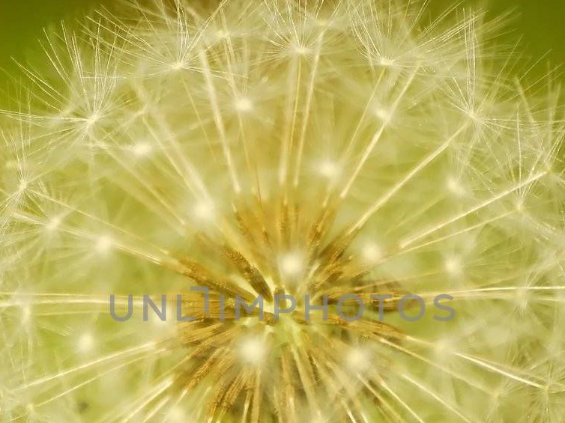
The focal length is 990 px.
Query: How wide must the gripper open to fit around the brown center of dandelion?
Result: The brown center of dandelion: about 0.5in.
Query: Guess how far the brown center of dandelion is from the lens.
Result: I'd say 2.1in.
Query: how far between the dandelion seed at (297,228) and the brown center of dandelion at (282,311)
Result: Looks like 0.2in.
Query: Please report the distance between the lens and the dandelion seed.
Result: The dandelion seed sits about 2.2in away.
